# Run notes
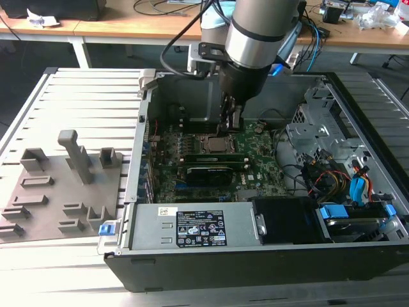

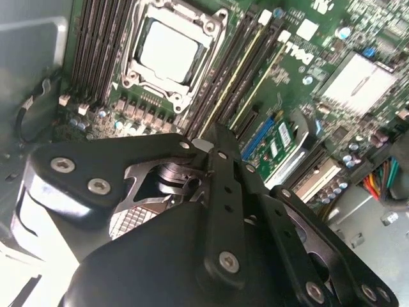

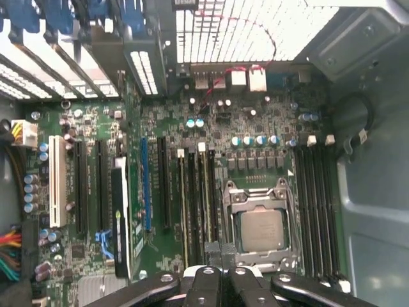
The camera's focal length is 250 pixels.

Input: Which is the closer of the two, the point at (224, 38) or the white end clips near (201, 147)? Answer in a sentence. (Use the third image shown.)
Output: The closer one is the point at (224, 38).
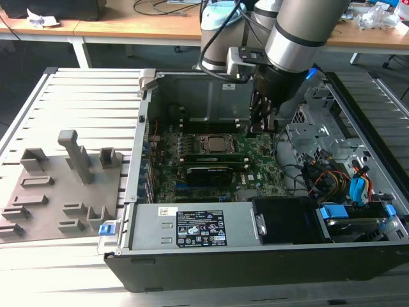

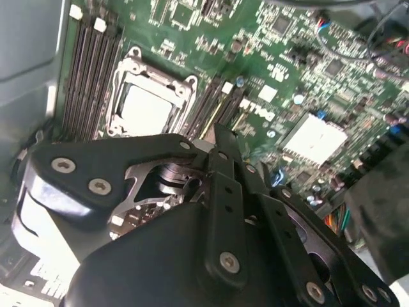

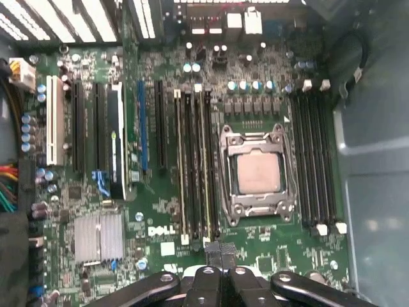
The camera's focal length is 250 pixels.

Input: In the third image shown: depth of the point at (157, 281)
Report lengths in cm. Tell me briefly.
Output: 9.4 centimetres or so.
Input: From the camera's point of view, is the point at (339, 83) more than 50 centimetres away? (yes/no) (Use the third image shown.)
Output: No.
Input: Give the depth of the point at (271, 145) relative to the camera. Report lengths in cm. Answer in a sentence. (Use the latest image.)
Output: The depth is 26.1 centimetres.
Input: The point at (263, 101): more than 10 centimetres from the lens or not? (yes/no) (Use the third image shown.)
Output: Yes.
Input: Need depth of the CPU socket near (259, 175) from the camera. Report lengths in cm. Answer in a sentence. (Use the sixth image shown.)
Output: The camera is 25.7 centimetres from the CPU socket near (259, 175).
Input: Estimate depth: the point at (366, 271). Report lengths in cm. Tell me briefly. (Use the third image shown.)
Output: Approximately 24.1 centimetres.
